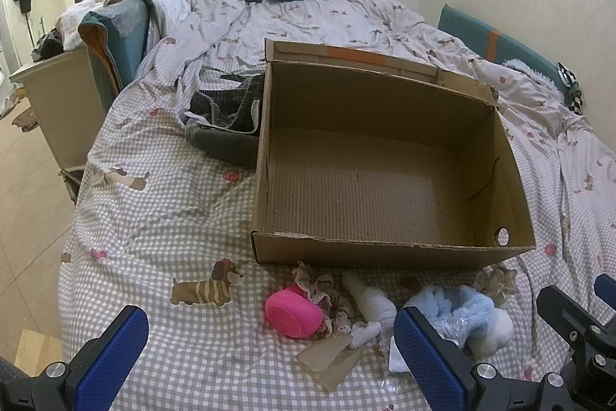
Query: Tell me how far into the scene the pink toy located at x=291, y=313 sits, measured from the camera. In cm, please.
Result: 21.9
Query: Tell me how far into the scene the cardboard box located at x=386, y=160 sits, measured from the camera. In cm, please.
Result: 34.2
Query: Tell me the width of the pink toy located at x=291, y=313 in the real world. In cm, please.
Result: 4.6
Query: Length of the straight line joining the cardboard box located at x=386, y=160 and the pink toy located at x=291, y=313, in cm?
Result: 23.1
